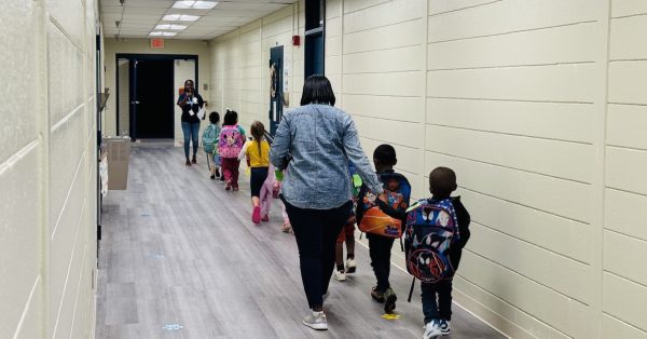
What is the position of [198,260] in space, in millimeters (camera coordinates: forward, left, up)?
(6434, 985, -721)

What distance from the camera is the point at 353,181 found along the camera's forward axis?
18.1 feet

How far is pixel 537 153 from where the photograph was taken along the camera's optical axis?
4.29m

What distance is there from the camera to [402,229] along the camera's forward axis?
4926 mm

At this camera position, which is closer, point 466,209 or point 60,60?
point 60,60

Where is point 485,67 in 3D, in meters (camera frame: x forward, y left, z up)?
(4.92, -0.98, 0.62)

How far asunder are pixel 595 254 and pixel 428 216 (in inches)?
36.8

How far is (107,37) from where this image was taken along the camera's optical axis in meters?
18.9

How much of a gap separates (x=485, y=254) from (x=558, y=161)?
3.35 feet

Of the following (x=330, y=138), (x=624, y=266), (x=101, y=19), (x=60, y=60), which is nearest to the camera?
(x=60, y=60)

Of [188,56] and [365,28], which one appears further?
[188,56]

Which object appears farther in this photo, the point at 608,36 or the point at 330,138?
the point at 330,138

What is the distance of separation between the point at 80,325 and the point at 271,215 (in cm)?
681

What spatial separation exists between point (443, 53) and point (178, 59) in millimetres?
15152

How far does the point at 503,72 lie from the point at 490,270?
1173 millimetres

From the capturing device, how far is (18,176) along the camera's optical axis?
588 mm

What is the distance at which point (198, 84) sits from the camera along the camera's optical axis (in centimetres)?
2008

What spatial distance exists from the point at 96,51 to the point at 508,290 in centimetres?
320

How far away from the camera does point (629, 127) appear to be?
3467 millimetres

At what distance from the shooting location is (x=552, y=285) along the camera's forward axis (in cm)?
414

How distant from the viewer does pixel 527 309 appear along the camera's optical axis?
440 centimetres

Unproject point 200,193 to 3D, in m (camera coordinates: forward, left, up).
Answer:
(10.51, 1.60, -0.31)

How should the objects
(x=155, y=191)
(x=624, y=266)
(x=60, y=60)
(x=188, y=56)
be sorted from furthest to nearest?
(x=188, y=56) → (x=155, y=191) → (x=624, y=266) → (x=60, y=60)
